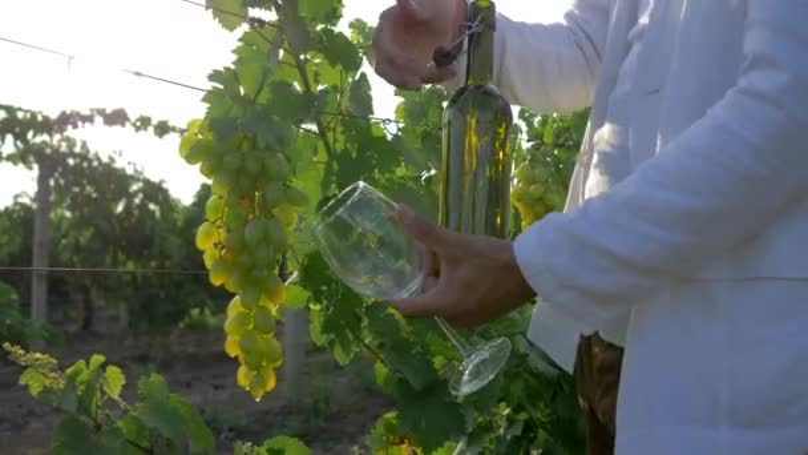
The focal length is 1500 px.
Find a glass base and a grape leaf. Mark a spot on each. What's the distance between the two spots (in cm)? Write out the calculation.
Glass base: at (480, 367), depth ≈ 136.1 cm
Grape leaf: at (158, 409), depth ≈ 168.8 cm
Difference in the image plane ≈ 35.3 cm
Depth difference = 168.8 - 136.1 = 32.7 cm
Total distance = √(difference in the image plane² + depth difference²) = √(35.3² + 32.7²) = 48.1 cm
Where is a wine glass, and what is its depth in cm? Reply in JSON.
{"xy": [394, 272], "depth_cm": 128.3}
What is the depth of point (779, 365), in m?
1.077
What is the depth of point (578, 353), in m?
1.309
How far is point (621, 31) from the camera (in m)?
1.258
